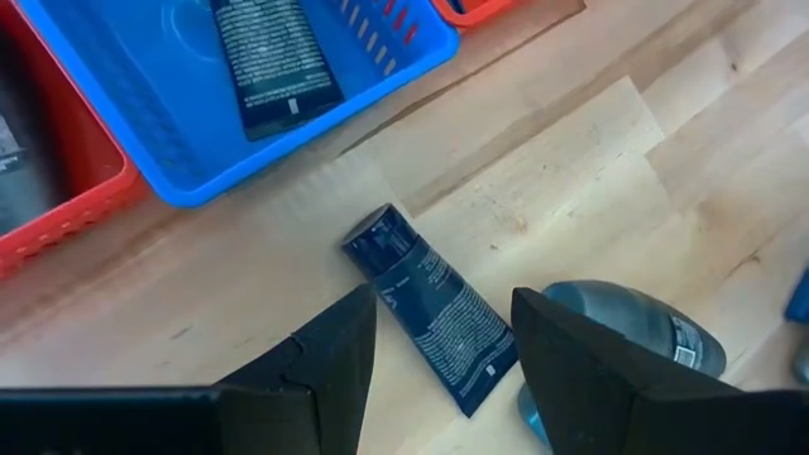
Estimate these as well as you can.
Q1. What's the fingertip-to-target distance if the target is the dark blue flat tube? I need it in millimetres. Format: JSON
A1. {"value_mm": 66}

